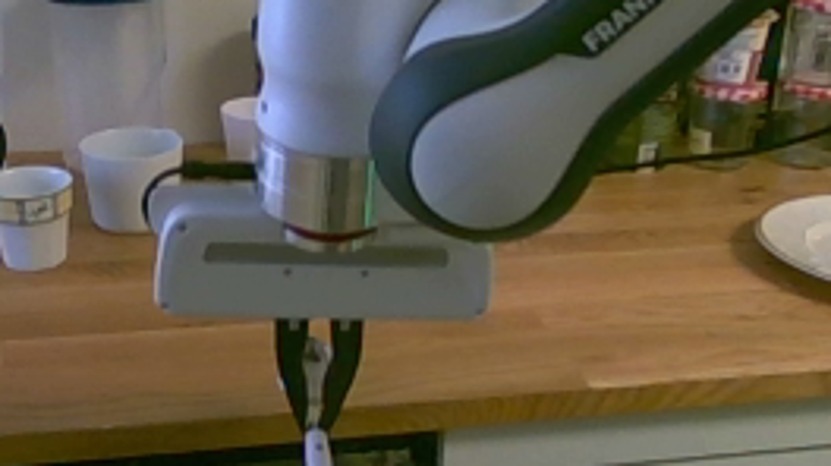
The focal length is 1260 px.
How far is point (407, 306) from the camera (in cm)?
76.6
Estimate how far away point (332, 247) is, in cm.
74.4
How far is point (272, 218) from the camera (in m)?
0.729
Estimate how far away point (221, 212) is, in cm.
72.6
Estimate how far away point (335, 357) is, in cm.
79.6
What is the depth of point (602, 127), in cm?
55.3
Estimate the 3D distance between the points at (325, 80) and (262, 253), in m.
0.132
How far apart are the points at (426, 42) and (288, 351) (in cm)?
26.3
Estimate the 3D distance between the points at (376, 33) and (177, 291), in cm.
20.8
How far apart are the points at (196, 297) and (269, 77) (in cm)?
15.0
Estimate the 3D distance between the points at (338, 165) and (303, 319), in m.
0.132
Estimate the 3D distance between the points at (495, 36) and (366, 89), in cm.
11.7
